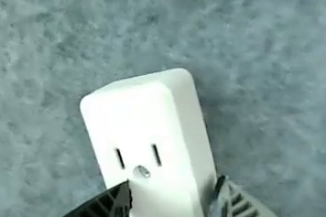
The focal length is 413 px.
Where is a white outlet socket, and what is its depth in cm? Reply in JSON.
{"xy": [145, 139], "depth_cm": 11.6}
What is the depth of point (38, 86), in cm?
13.2
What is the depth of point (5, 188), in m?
0.14
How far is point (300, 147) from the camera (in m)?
0.12
